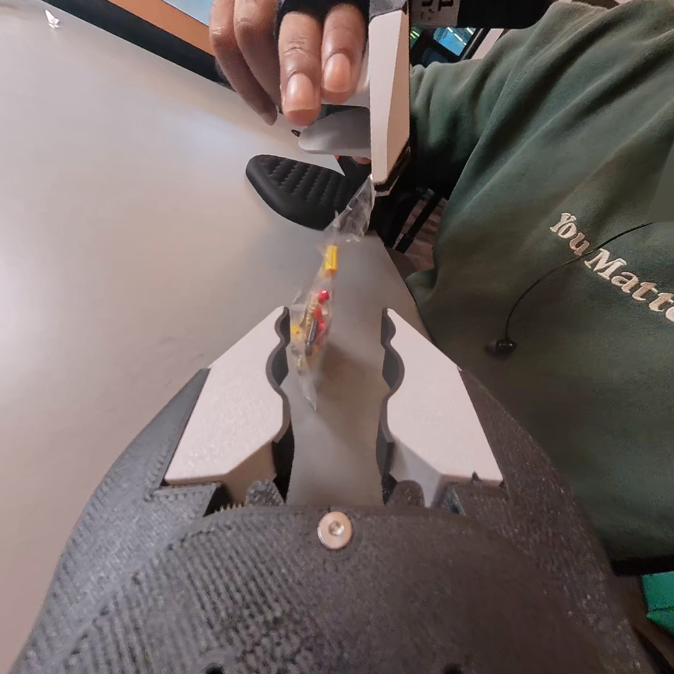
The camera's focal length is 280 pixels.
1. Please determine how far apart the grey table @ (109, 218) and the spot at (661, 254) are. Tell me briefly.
About 0.390 m, straight-line.
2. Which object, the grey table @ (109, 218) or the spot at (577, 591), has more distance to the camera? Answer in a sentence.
It would be the grey table @ (109, 218).
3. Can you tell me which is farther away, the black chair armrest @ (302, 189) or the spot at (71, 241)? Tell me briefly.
the black chair armrest @ (302, 189)
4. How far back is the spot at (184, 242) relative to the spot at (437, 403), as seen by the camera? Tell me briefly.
0.146 m behind.
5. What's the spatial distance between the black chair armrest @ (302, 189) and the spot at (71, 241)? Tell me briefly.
Estimated: 0.235 m.
